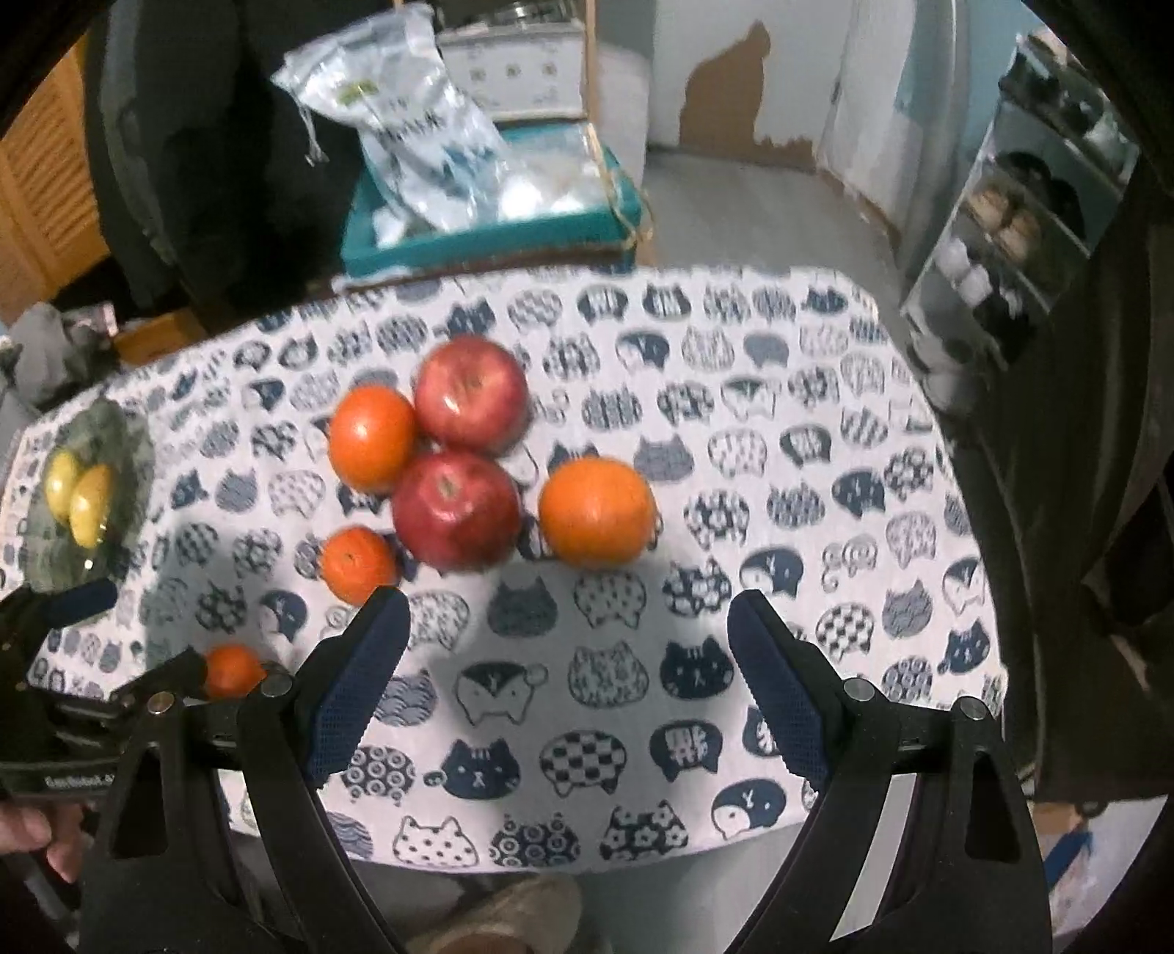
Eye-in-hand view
> If a line-scan sensor read this frame column by column starting from the right edge, which would it capture first, the lone orange at (232, 670) or the apples?
The apples.
> Working right-to-left across the frame, which of the large orange at (599, 511) and the lone orange at (232, 670) gets handled last, the lone orange at (232, 670) or the large orange at (599, 511)?
The lone orange.
